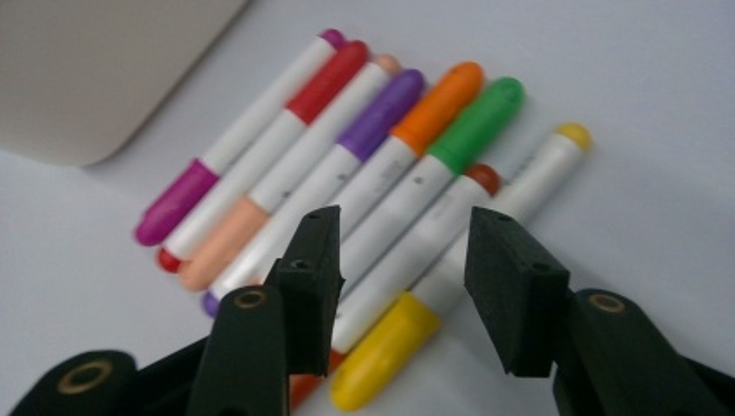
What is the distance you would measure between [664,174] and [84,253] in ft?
0.873

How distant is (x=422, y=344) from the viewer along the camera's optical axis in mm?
135

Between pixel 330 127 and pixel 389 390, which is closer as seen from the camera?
pixel 389 390

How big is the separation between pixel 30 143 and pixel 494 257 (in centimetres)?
20.2

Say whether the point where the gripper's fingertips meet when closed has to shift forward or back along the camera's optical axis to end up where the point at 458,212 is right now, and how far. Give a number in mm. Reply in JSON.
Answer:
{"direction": "forward", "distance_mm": 30}

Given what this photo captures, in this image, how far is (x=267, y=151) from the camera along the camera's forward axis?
169mm

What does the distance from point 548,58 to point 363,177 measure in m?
0.098

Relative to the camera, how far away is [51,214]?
0.205 m

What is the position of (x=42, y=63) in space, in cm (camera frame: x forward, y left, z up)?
(14.8, 12.8, 5.7)

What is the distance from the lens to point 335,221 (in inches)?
3.83

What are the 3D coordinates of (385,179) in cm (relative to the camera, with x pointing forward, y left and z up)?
(15.4, -0.7, 1.2)

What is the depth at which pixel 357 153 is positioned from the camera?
0.522ft

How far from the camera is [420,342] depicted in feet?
0.441

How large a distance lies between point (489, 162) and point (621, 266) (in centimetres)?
6.2

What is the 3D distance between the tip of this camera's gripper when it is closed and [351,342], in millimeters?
52

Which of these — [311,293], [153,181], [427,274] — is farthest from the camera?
[153,181]

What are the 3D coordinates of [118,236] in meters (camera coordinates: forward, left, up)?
(0.191, 0.127, -0.015)

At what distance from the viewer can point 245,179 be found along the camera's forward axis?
16.8 cm

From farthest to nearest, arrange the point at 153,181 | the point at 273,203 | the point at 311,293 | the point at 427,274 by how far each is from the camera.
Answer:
the point at 153,181 > the point at 273,203 > the point at 427,274 > the point at 311,293

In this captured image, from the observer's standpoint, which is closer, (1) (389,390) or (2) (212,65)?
(1) (389,390)

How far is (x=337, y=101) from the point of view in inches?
6.63

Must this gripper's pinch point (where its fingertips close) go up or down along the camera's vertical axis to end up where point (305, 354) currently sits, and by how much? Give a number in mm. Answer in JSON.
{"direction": "down", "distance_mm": 23}

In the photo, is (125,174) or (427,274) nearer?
(427,274)

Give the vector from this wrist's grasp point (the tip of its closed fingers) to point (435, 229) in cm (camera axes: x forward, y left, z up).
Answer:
(3.0, -1.7, -0.2)

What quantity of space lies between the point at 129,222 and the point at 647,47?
0.253 meters

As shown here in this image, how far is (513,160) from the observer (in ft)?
0.511
